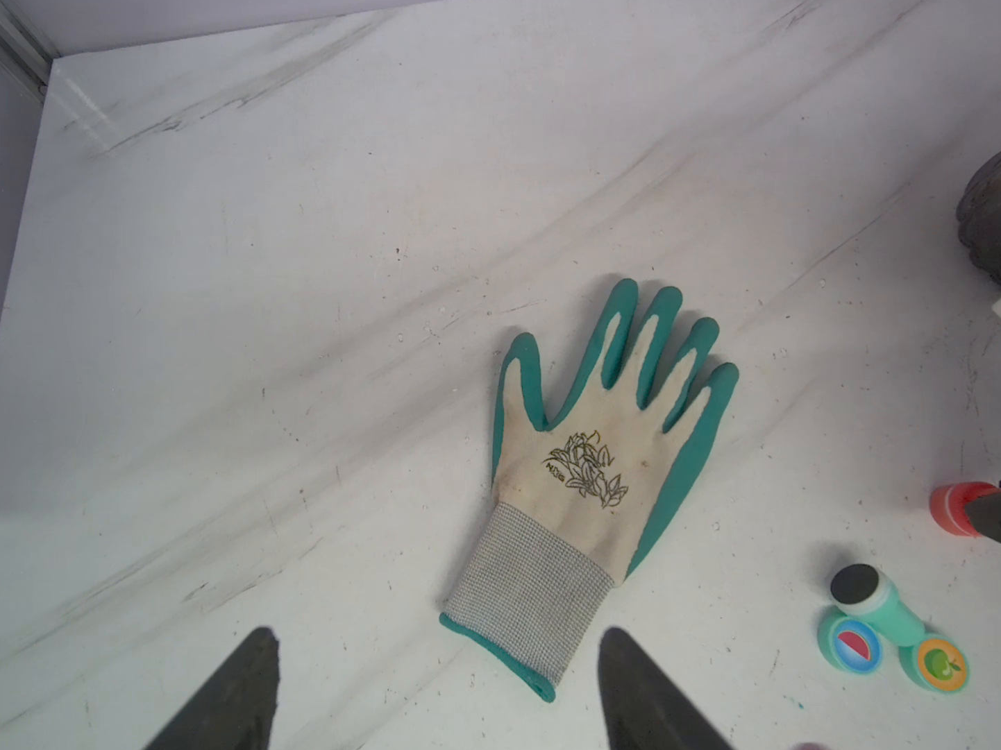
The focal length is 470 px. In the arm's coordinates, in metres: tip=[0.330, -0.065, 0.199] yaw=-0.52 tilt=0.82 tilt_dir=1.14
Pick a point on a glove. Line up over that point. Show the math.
Glove: at (595, 473)
Spot straight below the gripper: (472, 603)
Error right in the picture: about 0.072 m
Error up in the picture: about 0.065 m
Picture right, in the arm's axes = (cos(yaw), sin(yaw)) = (cos(-0.52), sin(-0.52)) = (0.868, -0.497)
Picture up, in the arm's axes = (-sin(yaw), cos(yaw)) = (0.497, 0.868)
Move = error right * picture right + error up * picture up = 0.072 * (0.868, -0.497) + 0.065 * (0.497, 0.868) = (0.095, 0.021) m
Target = tip + move = (0.330, -0.065) + (0.095, 0.021) = (0.425, -0.044) m
Length of the move = sqrt(0.095^2 + 0.021^2) = 0.097 m
Lined up already (within 0.02 m)? 0.097 >= 0.02, so no
